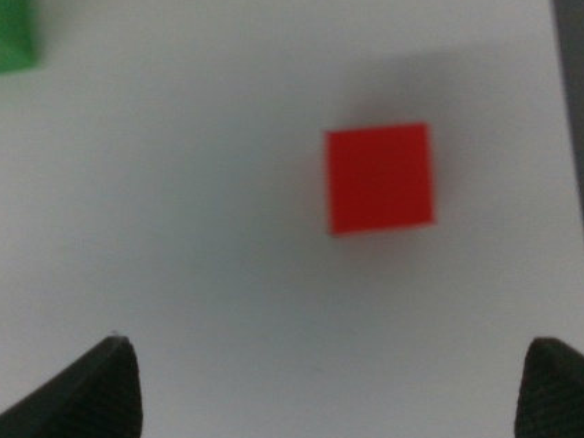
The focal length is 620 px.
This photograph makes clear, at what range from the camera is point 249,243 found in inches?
13.63

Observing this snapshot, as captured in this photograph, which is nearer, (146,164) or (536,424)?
(536,424)

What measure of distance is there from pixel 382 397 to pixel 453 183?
124 millimetres

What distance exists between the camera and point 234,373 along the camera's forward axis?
0.347m

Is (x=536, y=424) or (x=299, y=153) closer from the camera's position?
(x=536, y=424)

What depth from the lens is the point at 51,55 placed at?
35.1 cm

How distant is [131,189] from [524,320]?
0.229 metres

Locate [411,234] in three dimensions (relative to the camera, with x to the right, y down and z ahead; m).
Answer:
(0.066, 0.009, 0.344)

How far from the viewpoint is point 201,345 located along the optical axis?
34.7 centimetres

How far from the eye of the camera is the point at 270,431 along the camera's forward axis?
346mm

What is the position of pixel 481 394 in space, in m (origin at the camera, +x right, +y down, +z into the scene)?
(0.104, 0.097, 0.344)

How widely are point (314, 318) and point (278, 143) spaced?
3.90 inches

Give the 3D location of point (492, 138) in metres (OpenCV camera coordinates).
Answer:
(0.110, -0.044, 0.343)

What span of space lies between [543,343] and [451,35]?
268 millimetres

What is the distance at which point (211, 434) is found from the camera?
347 mm

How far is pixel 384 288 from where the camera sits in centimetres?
34.4

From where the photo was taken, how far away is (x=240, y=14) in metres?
0.348

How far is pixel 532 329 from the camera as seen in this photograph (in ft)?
1.126

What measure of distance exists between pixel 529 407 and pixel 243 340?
246 millimetres

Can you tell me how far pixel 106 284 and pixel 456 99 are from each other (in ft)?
0.720

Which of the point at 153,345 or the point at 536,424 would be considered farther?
the point at 153,345
